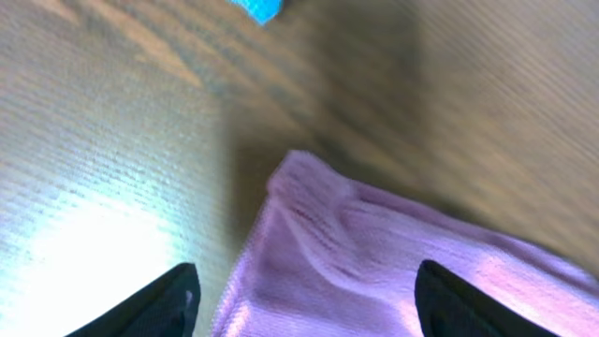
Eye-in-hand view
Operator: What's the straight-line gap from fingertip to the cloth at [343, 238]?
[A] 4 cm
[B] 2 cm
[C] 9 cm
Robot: C
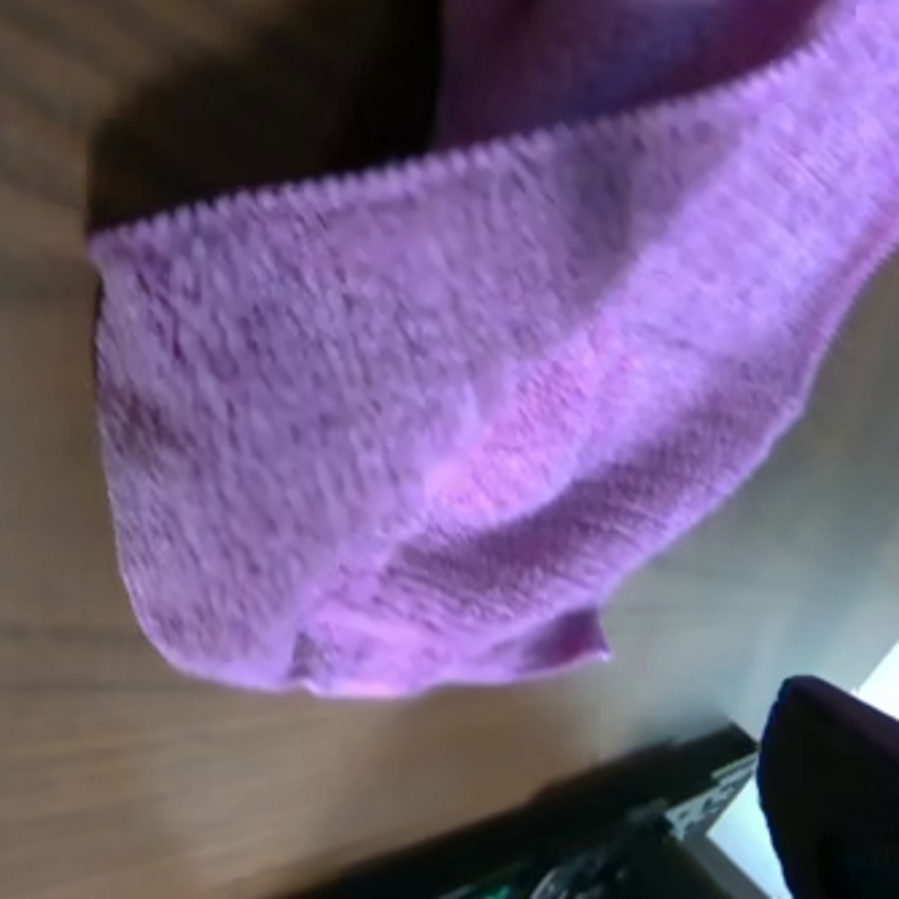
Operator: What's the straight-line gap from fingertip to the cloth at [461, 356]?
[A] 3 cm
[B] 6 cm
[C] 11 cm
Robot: B
